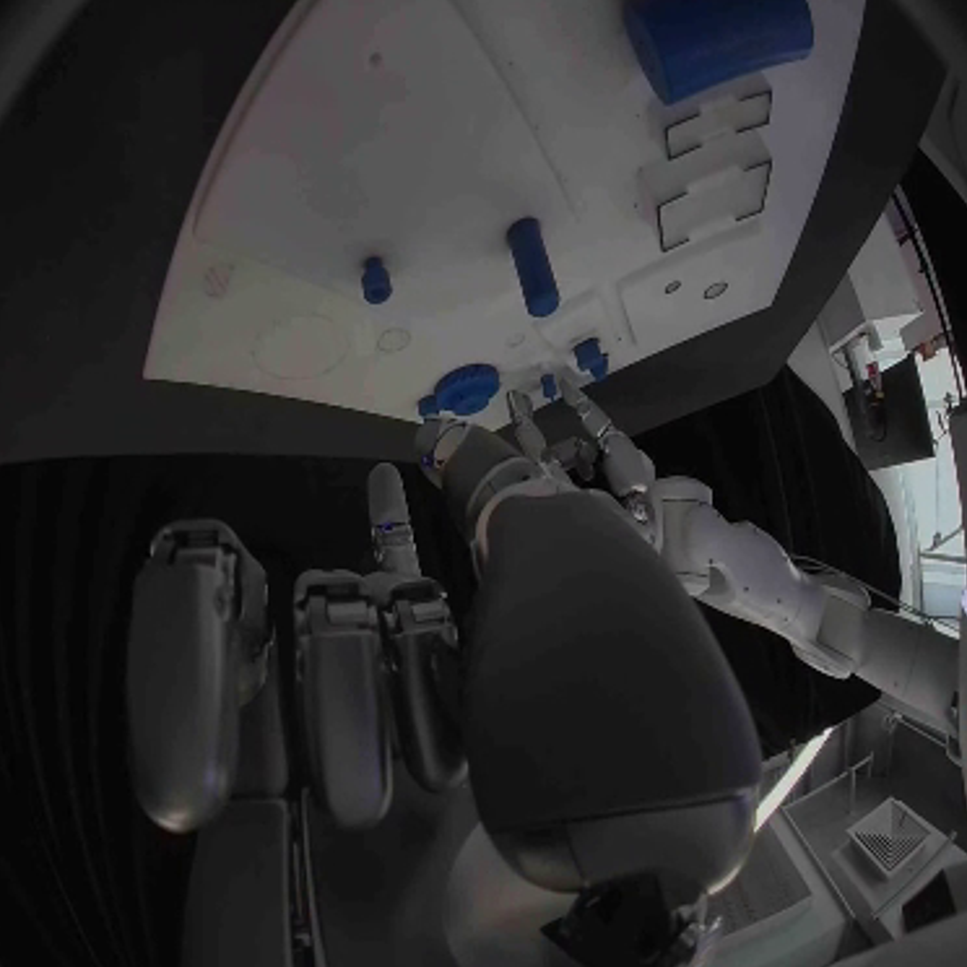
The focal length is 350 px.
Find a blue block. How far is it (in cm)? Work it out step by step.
Position in the image: (526, 240)
Edge pixels: (520, 222), (546, 315)
Size in the image = √((546 − 520)² + (315 − 222)²) = 97 px
True size ≈ 4.0 cm
Depth = focal length × true size / size in the image = 350 × 4.0 / 97 = 14.4 cm
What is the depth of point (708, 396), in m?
0.58
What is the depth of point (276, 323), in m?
0.16
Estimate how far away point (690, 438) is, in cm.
116.8
